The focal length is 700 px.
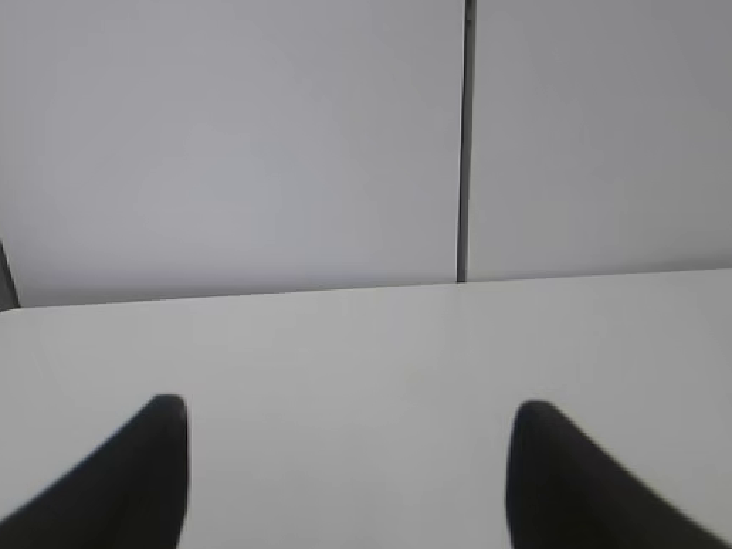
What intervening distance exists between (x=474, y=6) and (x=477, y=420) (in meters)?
0.29

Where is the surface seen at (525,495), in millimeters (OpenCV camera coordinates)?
(25, 35, 112)

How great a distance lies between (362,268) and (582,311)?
0.18 m

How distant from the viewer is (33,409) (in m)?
0.47

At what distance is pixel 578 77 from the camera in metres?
0.53

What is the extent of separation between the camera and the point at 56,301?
2.038ft

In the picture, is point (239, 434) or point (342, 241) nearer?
point (239, 434)

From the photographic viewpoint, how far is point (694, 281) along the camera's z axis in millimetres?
590

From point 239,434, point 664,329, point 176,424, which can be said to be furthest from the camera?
point 664,329

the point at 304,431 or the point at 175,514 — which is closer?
the point at 175,514

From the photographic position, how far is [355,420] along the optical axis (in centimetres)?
45.5

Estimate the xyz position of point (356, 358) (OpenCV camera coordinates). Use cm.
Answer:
(-0.7, 6.1, 51.3)

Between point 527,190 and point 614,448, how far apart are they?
9.07 inches

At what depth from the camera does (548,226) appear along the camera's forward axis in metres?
0.60

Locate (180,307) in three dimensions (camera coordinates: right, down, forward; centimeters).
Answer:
(-15.6, 2.7, 58.5)

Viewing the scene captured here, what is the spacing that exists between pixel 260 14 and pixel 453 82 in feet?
0.50

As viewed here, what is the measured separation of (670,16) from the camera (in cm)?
51.5

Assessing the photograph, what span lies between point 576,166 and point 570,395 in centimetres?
19.8

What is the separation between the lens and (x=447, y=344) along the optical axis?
52.5cm

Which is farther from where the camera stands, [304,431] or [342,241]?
[342,241]

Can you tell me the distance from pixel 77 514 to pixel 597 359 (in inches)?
18.33

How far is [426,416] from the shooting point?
17.97 inches

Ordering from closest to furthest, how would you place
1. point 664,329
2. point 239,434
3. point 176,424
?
point 176,424, point 239,434, point 664,329
